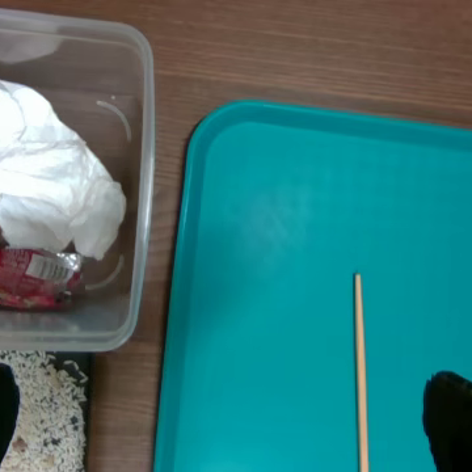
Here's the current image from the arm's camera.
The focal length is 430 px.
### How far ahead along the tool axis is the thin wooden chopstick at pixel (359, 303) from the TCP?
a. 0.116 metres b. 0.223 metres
b. 0.223 metres

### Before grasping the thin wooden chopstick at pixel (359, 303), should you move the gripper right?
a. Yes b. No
a. Yes

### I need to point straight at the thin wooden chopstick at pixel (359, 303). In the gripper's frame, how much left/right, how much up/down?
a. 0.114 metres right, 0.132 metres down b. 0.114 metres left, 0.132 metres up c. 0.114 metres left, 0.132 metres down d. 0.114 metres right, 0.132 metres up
a. 0.114 metres right, 0.132 metres down

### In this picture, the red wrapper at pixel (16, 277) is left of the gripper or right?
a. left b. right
a. left

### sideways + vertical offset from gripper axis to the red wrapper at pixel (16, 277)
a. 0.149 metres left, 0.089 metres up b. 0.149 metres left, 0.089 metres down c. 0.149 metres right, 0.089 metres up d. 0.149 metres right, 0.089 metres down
b. 0.149 metres left, 0.089 metres down

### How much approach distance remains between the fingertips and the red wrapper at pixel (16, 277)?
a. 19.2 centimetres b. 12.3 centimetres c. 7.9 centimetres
a. 19.2 centimetres

